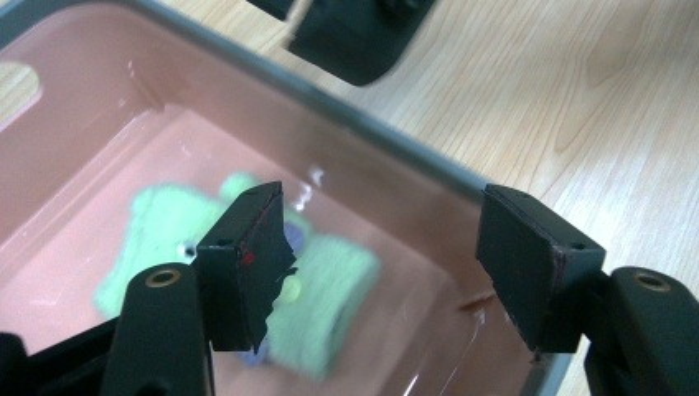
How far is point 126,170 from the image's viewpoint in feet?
0.749

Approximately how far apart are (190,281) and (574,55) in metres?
0.286

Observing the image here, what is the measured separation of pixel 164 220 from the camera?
156 millimetres

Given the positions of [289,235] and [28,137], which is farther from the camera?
[28,137]

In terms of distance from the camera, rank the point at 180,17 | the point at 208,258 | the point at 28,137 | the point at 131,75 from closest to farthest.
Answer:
1. the point at 208,258
2. the point at 180,17
3. the point at 28,137
4. the point at 131,75

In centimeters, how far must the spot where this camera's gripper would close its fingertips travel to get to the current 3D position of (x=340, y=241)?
5.6

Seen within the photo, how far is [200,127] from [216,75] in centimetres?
7.0

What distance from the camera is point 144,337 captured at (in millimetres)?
54

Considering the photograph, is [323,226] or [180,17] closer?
[180,17]

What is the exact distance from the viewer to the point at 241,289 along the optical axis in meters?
0.073

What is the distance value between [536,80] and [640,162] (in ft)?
0.267

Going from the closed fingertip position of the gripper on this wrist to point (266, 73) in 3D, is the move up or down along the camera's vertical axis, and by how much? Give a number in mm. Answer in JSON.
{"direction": "up", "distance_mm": 61}

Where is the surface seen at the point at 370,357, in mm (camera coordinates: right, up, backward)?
(10, -80, -179)

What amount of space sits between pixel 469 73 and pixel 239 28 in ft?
0.572

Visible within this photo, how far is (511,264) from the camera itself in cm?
8.6

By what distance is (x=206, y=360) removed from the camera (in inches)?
2.05

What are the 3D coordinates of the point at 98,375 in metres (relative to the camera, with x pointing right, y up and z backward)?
(-0.043, -0.030, -0.060)

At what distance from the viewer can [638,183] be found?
0.211 m

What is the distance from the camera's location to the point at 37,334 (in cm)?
19.1

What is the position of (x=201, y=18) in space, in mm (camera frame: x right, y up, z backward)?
(-116, 141, -280)

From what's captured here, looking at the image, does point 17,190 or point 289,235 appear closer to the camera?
point 289,235

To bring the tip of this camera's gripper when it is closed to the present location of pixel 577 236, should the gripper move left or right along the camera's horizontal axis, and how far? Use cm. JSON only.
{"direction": "right", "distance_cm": 3.7}

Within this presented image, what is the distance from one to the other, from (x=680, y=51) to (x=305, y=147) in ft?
0.883

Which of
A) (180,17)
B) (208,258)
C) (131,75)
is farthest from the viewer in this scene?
(131,75)

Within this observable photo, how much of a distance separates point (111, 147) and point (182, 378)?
23.7 centimetres

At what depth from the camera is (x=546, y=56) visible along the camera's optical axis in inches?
9.82

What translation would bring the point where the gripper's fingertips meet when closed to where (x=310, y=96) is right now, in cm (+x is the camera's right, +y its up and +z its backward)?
(-2.5, 4.8, -3.0)
